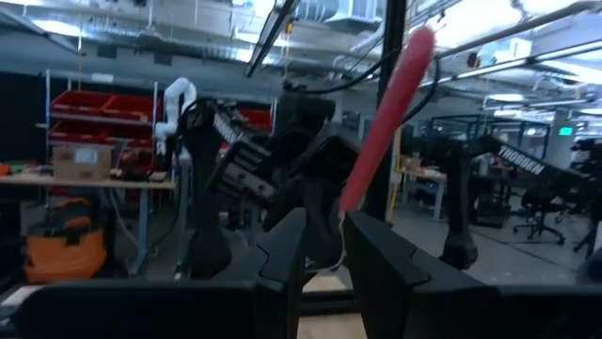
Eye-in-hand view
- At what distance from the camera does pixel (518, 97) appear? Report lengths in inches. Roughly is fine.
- Roughly 198 in
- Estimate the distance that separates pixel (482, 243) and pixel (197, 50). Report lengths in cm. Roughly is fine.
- Roughly 493 cm
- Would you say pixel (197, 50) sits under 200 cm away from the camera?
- No
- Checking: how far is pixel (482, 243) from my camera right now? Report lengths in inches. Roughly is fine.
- Roughly 161 in
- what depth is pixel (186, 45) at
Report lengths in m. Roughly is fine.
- Roughly 4.49 m
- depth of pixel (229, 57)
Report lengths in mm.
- Roughly 4782 mm
